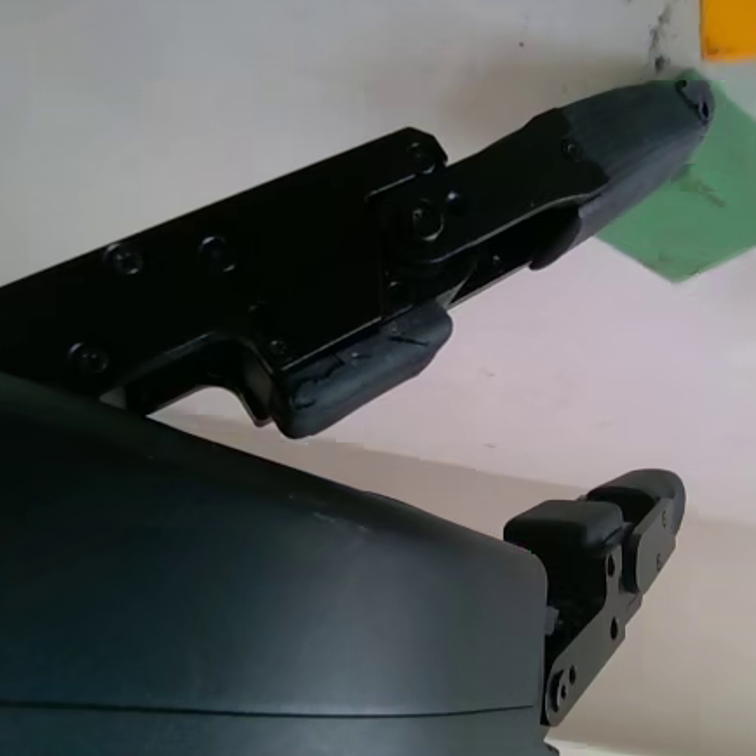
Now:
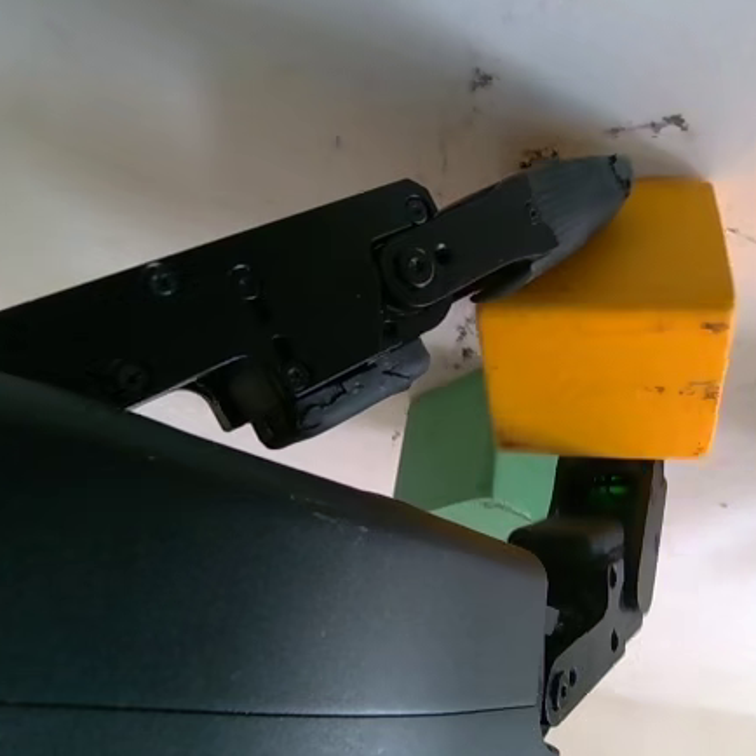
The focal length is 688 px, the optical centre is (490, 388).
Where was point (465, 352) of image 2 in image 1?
[662, 69]
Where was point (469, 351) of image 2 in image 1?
[665, 66]
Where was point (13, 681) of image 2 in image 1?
on the gripper
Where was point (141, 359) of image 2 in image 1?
on the gripper
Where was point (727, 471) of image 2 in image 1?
out of view
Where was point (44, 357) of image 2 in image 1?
on the gripper
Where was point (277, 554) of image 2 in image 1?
on the gripper
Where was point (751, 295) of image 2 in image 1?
out of view
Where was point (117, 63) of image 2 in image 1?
out of view
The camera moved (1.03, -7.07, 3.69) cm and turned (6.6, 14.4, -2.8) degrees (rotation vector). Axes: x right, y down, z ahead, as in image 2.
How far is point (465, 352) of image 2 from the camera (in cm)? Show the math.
In image 1: (662, 69)
Lens distortion: small
With the camera's turn undone = (662, 69) rotated by (-6.6, -14.4, 2.8) degrees = (494, 173)
Parallax in y = 173 - 352 = -179 px
Pixels from centre = 173 - 388 = -215 px
Depth = (focal length * move down - pixels from centre * move ahead) / parallax = (688 * (-7.07) - (-215) * 3.69) / (-179) = (-4864.16 - (-793.35)) / (-179) = -4070.81 / (-179) = 22.7 cm
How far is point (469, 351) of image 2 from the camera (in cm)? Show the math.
In image 1: (665, 66)
Lens distortion: small
With the camera's turn undone = (665, 66) rotated by (-6.6, -14.4, 2.8) degrees = (497, 171)
Parallax in y = 171 - 351 = -180 px
Pixels from centre = 171 - 388 = -217 px
Depth = (focal length * move down - pixels from centre * move ahead) / parallax = (688 * (-7.07) - (-217) * 3.69) / (-180) = (-4864.16 - (-800.73)) / (-180) = -4063.43 / (-180) = 22.6 cm
